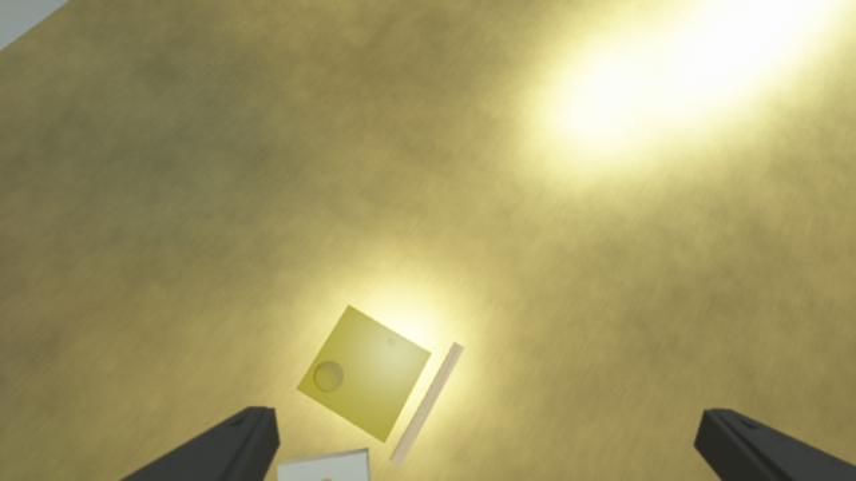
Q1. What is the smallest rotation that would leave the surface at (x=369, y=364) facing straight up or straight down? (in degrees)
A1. about 0°

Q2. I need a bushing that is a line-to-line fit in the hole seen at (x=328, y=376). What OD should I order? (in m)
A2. about 0.023 m

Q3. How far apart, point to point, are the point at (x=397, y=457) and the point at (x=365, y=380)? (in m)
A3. about 0.061 m

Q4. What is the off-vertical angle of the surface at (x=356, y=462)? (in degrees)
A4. about 89°

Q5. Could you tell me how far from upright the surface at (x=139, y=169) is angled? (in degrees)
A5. about 90°

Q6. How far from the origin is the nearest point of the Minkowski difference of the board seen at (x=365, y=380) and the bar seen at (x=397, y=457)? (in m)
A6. about 0.010 m

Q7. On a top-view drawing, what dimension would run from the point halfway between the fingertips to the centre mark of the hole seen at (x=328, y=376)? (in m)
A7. about 0.083 m

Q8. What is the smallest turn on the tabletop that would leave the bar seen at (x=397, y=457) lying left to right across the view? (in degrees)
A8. about 59°

